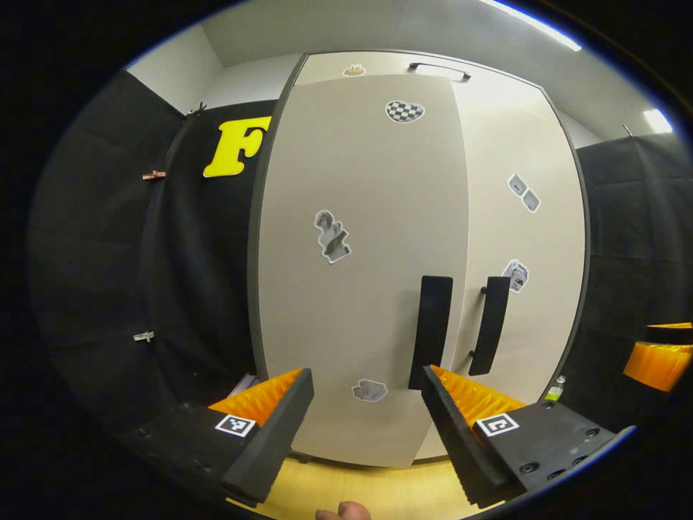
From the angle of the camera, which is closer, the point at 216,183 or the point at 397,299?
the point at 397,299

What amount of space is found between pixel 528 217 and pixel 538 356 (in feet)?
0.795

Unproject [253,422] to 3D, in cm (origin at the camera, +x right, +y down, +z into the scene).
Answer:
(-4.2, 7.7, 6.8)

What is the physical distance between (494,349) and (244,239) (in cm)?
78.7

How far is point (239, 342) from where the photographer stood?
74.0 centimetres

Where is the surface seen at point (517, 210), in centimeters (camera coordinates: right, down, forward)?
(21.1, -7.2, 22.4)

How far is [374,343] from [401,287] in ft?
0.265

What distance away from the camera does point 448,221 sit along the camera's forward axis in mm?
230

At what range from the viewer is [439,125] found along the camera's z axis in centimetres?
22.5

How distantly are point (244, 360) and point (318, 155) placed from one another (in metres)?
0.832

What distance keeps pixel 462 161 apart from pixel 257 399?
0.311 meters

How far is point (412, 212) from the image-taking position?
0.773 ft

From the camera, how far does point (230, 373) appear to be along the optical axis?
0.727 meters

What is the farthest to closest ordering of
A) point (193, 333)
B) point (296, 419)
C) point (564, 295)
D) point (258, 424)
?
point (193, 333)
point (564, 295)
point (296, 419)
point (258, 424)

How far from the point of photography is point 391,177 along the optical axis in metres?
0.238

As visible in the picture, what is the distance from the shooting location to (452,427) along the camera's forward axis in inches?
2.59

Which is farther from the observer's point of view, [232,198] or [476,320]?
[232,198]

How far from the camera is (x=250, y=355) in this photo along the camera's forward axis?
29.21 inches

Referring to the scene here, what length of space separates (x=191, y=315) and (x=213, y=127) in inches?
35.56

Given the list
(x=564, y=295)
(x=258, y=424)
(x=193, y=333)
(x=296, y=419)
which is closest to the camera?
(x=258, y=424)

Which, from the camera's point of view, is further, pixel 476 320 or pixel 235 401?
pixel 476 320

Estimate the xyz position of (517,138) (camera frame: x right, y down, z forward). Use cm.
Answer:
(24.1, -20.4, 21.7)

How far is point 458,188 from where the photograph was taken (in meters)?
0.227
